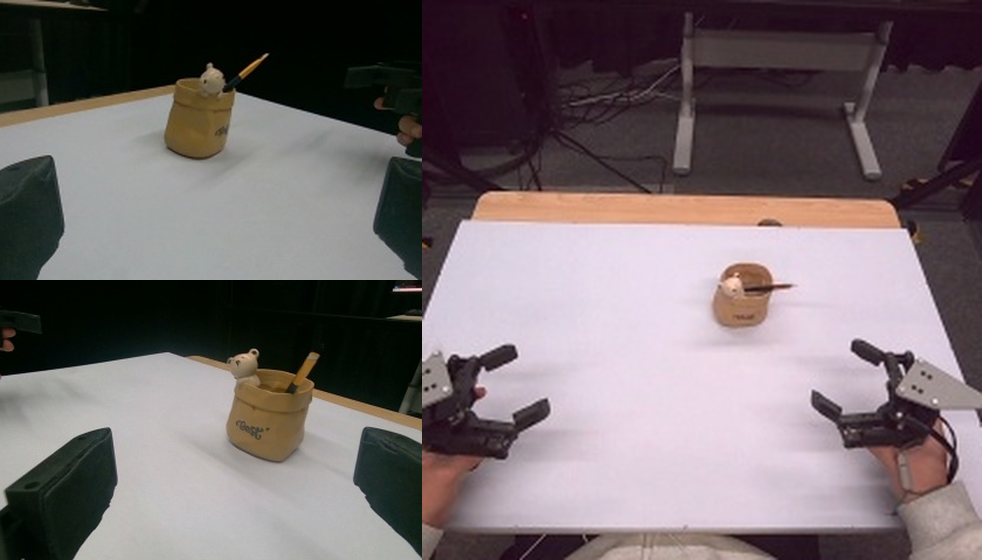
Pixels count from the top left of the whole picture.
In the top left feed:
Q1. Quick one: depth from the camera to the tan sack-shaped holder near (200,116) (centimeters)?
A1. 37.0 centimeters

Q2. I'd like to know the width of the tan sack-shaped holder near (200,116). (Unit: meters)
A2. 0.070 meters

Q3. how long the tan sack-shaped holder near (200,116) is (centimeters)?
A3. 10.6 centimeters

